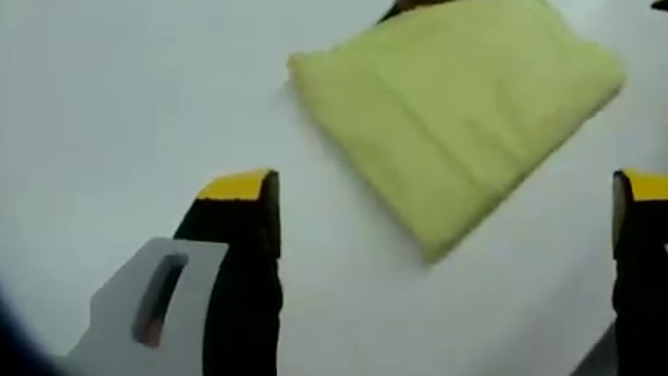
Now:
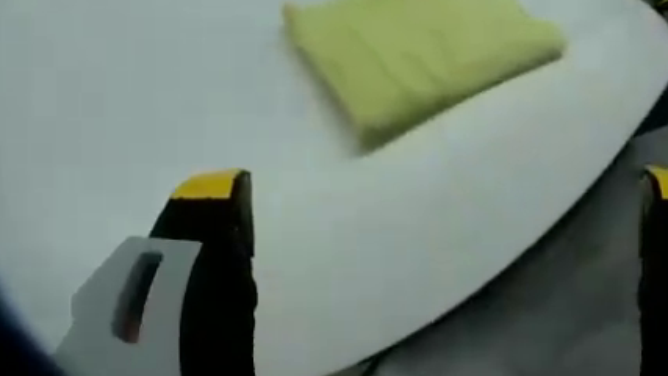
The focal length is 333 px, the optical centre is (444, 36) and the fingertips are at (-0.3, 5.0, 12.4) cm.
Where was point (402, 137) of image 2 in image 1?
[468, 235]
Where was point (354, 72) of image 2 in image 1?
[402, 163]
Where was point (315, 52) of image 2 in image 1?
[342, 131]
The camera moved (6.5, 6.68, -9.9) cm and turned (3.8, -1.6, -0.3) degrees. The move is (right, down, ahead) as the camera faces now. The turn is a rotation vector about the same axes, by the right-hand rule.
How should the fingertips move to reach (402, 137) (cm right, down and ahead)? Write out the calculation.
Match in image 1: (468, 235)
Lens distortion: too large to triangulate
Depth ≈ 30.6 cm
Right of the camera ≈ -4.0 cm
Down from the camera ≈ 9.6 cm
Offset = (right, down, depth) - fingertips = (-4.0, 9.6, 30.6) - (-0.3, 5.0, 12.4) = (-3.7, 4.6, 18.2) cm
Is that point where the fingertips would close? no
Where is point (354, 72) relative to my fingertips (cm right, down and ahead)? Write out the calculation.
Match in image 1: (402, 163)
Lens distortion: small
With the camera's turn undone = (402, 163) rotated by (-3.8, 1.6, 0.3) degrees = (410, 188)
Shift in y = 188 - 72 = 116 px
Pixels from centre = 188 - 36 = 152 px
Depth = (focal length × move down - pixels from centre × move ahead) / shift = (333 × 6.68 - 152 × (-9.9)) / 116 = (2224.44 - (-1504.8)) / 116 = 3729.24 / 116 = 32.1 cm
Right of the camera ≈ -9.0 cm
Down from the camera ≈ 3.6 cm
Offset = (right, down, depth) - fingertips = (-9.0, 3.6, 32.1) - (-0.3, 5.0, 12.4) = (-8.7, -1.4, 19.7) cm
Is that point where the fingertips would close? no
